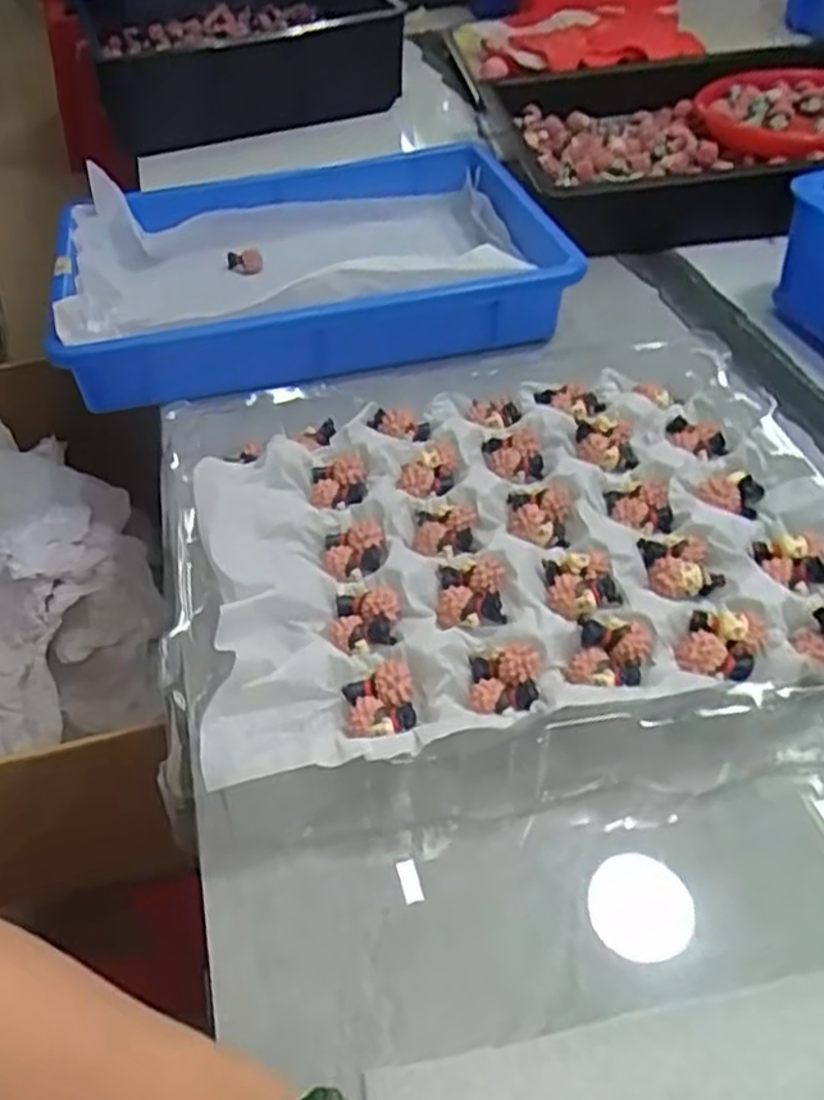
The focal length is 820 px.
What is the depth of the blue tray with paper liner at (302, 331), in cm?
64.4
